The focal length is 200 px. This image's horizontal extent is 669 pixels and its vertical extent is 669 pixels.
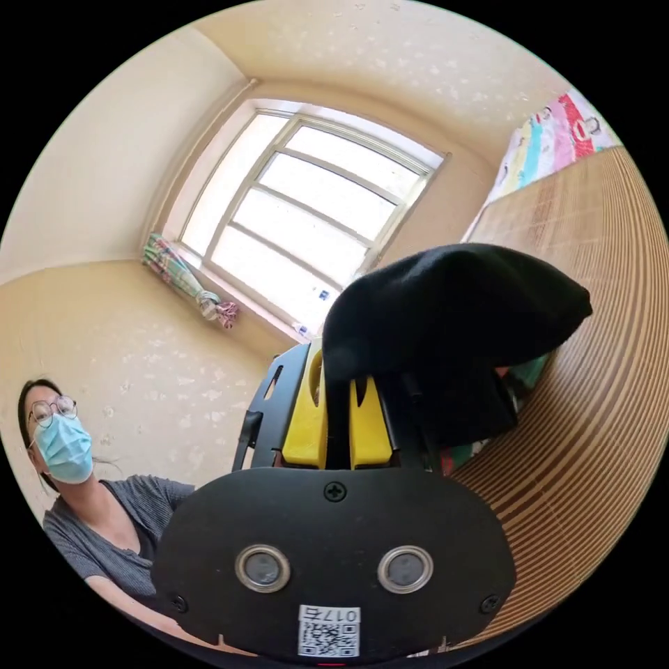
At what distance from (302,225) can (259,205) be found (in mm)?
497

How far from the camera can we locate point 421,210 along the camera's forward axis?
103.6 centimetres

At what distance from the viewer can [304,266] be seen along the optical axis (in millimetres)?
1454

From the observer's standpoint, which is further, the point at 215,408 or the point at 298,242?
the point at 298,242

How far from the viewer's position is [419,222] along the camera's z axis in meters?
1.063

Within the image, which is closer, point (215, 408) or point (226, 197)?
point (215, 408)

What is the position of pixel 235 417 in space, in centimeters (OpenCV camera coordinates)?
(-54.8, 42.5, 96.2)

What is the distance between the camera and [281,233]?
144.4 centimetres

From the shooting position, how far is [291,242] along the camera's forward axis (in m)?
1.447

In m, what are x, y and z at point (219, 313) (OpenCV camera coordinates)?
(-0.890, -0.211, 1.353)

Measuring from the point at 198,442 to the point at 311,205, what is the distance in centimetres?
174.3

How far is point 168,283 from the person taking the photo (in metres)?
1.485

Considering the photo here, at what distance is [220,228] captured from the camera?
1.513 metres

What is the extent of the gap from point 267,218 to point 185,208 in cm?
112.8

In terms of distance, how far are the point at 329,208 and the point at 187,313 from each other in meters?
1.461

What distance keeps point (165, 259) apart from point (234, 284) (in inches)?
30.28

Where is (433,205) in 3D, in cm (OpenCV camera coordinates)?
(65.1, -89.3, 100.6)

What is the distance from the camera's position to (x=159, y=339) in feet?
3.238

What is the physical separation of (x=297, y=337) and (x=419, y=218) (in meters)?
1.203

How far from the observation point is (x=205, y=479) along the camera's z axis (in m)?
0.587

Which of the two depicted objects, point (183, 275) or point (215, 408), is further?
point (183, 275)
